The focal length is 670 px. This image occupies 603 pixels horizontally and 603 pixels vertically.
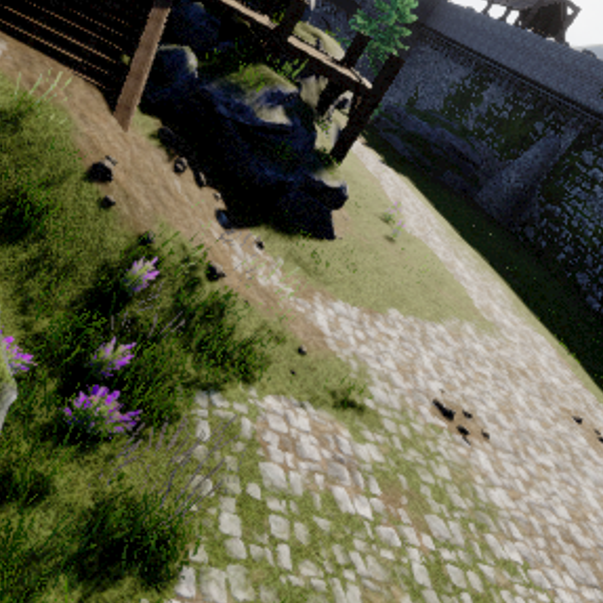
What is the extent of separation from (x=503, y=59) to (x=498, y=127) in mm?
5144

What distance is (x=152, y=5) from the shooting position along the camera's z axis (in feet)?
44.0

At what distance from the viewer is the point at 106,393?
8085 millimetres

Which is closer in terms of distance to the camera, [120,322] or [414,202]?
[120,322]

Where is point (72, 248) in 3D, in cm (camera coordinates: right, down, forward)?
(-331, -80, 950)

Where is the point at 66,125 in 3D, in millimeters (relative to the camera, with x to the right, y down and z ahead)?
(-3807, -2883, 10375)

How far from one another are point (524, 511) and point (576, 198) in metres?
27.2

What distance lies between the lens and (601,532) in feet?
42.9

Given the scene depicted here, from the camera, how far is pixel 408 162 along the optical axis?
1524 inches

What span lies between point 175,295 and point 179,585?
4691mm

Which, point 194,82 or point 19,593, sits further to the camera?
point 194,82

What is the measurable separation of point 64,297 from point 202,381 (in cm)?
228

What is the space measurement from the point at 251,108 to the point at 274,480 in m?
8.37

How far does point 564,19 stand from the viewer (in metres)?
45.4

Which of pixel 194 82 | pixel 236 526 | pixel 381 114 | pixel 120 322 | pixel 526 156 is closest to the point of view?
pixel 236 526

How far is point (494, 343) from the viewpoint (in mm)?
18711

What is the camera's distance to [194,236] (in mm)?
11611

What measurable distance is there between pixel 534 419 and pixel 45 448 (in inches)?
457

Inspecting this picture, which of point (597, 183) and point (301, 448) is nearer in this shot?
point (301, 448)

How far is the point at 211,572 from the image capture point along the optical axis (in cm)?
733

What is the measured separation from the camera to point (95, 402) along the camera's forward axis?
789 cm

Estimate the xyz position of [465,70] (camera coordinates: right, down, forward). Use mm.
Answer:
(12128, -17390, 48633)

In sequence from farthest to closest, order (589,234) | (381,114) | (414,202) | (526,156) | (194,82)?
(381,114) > (526,156) > (589,234) > (414,202) > (194,82)
